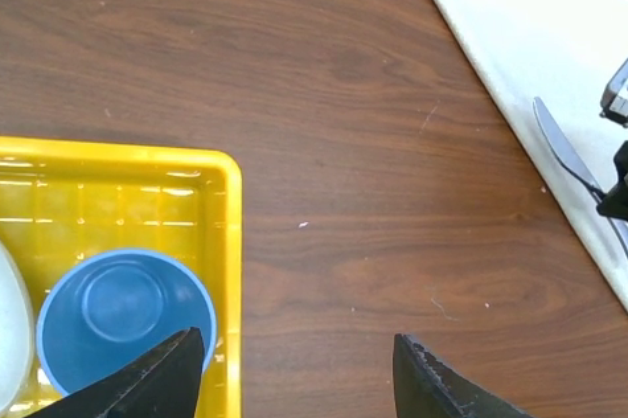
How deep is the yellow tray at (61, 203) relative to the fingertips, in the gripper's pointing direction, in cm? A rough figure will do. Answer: 19 cm.
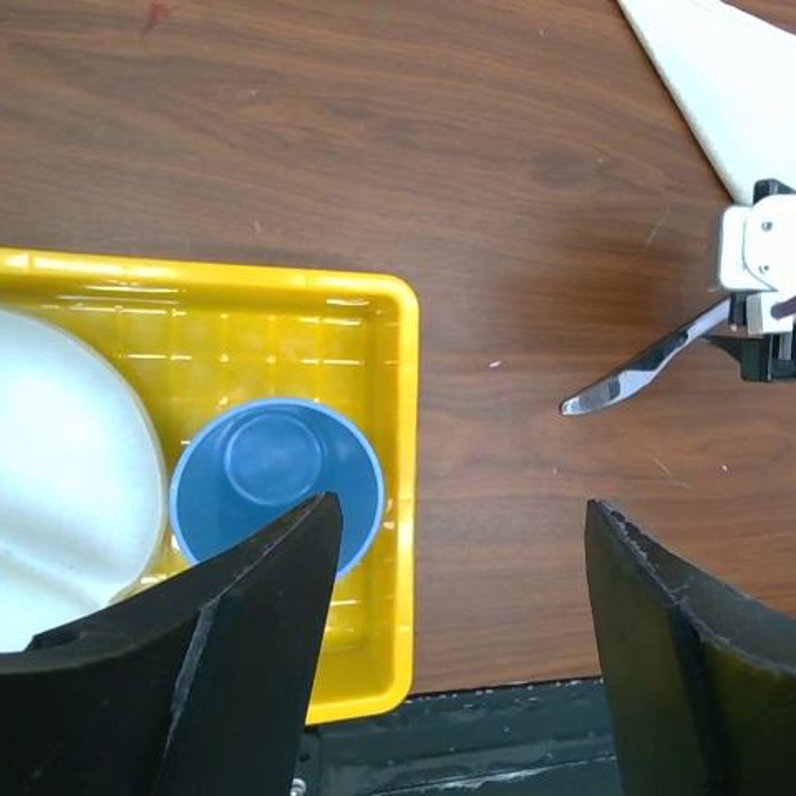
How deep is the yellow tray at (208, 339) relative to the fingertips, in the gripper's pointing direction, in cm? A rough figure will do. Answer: 20 cm.
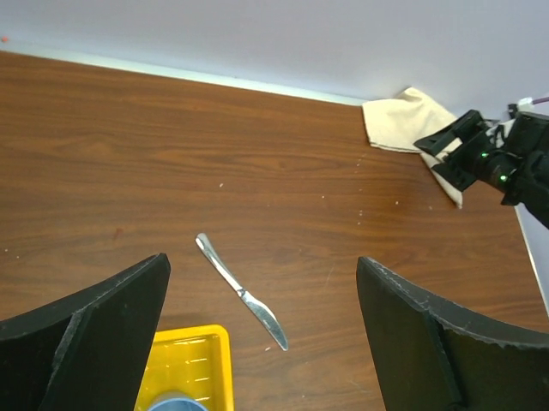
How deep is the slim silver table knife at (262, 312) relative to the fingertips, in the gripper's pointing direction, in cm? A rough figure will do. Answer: 15 cm.
